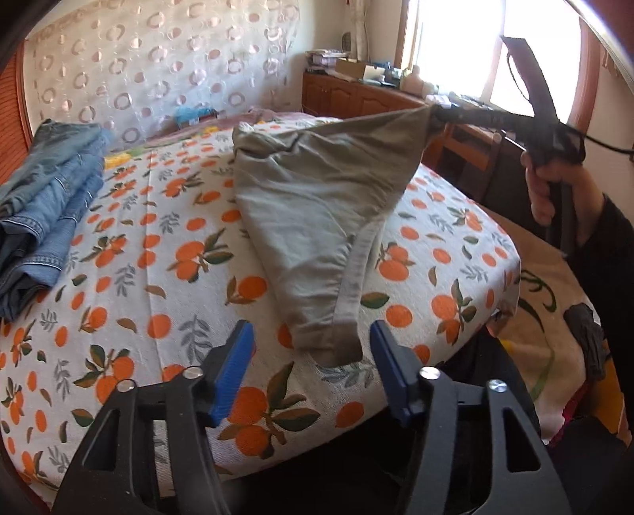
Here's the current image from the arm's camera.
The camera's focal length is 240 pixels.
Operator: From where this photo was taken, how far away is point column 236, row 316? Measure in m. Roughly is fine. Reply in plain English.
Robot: The camera is 0.16 meters from point column 236, row 316.
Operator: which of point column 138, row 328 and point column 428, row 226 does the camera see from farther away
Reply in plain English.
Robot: The more distant is point column 428, row 226.
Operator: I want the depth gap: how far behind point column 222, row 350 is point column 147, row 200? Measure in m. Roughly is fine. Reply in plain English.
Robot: Looks like 0.16 meters.
